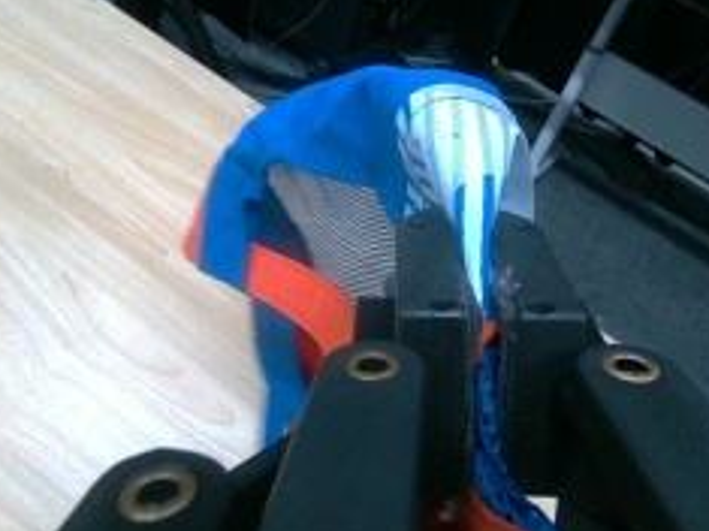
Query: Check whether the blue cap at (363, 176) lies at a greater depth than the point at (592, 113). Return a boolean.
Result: False
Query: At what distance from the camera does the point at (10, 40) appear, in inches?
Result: 22.0 inches or so.
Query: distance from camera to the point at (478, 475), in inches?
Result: Close to 3.3 inches.
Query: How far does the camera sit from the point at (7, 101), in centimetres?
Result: It's roughly 50.5 centimetres from the lens.
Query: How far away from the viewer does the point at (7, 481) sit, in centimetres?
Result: About 31.7 centimetres.
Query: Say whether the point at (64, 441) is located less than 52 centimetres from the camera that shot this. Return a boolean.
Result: True
